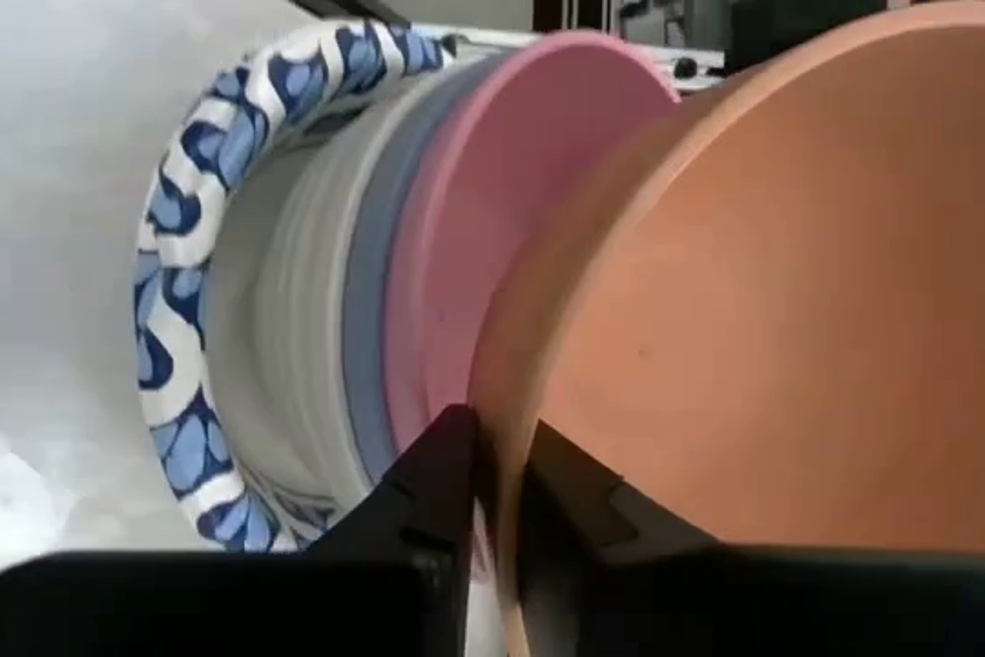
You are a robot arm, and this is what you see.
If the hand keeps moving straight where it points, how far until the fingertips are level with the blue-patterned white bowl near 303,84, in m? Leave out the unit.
0.062
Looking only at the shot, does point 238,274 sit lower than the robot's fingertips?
no
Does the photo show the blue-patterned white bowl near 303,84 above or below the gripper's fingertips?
above
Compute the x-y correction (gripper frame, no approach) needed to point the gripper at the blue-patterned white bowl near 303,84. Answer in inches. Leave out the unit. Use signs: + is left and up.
[1.6, 2.4]
